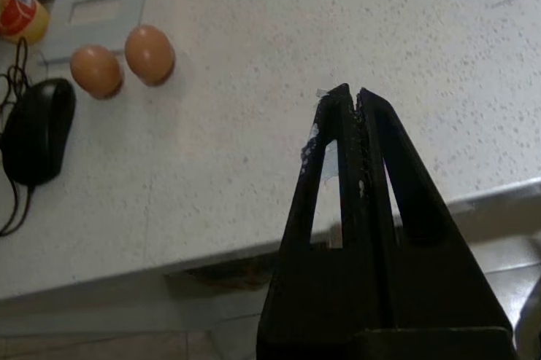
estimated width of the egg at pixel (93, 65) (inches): 1.8
